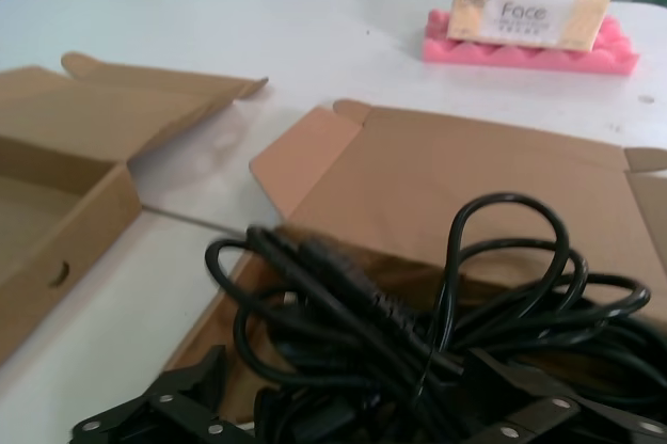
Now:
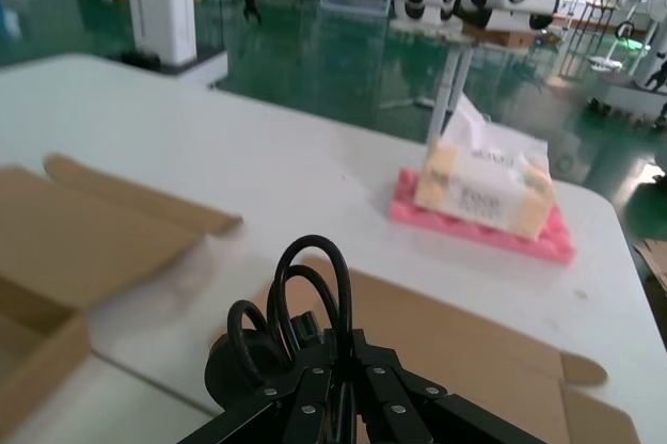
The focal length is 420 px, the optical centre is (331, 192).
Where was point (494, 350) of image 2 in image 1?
[553, 155]
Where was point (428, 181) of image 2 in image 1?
[462, 5]
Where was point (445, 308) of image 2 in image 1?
[494, 127]
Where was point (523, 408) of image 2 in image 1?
[590, 196]
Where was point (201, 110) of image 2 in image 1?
out of view
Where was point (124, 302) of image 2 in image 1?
[164, 165]
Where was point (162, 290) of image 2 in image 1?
[199, 151]
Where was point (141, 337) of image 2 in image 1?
[186, 190]
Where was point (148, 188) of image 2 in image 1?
[169, 70]
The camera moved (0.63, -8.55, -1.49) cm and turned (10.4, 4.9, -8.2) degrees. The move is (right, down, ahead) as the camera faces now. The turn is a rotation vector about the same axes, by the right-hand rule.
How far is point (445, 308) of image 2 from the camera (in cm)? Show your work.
In image 1: (494, 127)
Lens distortion: small
With the camera's turn undone = (494, 127) rotated by (-10.4, -4.9, 8.2) degrees = (455, 225)
Shift in y = 225 − 308 = -83 px
Pixels from centre = 225 − 192 = 33 px
Depth = (focal length × move down − pixels from centre × move ahead) ÷ shift = (420 × (-8.55) − 33 × (-1.49)) ÷ (-83) = (-3591 − (-49.17)) ÷ (-83) = -3541.83 ÷ (-83) = 42.7 cm
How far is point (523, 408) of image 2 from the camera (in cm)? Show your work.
In image 1: (590, 196)
Lens distortion: small
With the camera's turn undone = (590, 196) rotated by (-10.4, -4.9, 8.2) degrees = (540, 305)
Shift in y = 305 − 408 = -103 px
Pixels from centre = 305 − 192 = 113 px
Depth = (focal length × move down − pixels from centre × move ahead) ÷ shift = (420 × (-8.55) − 113 × (-1.49)) ÷ (-103) = (-3591 − (-168.37)) ÷ (-103) = -3422.63 ÷ (-103) = 33.2 cm
